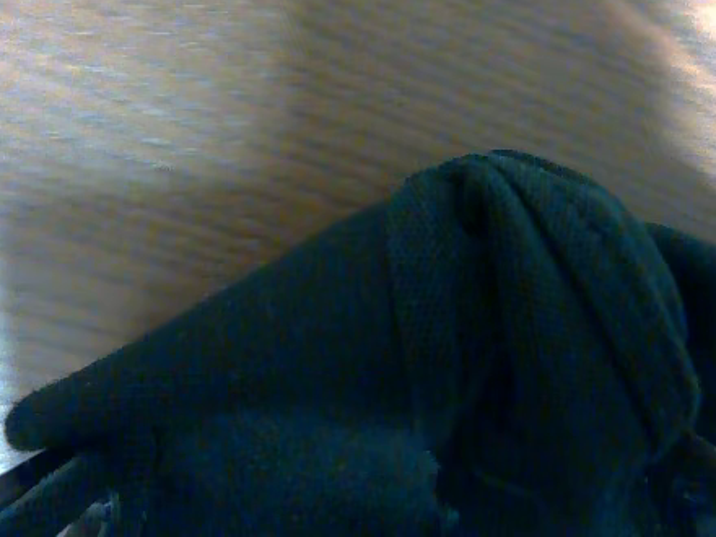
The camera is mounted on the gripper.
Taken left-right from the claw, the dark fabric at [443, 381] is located 1 centimeter right.
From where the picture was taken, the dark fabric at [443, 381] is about 9 centimeters away.
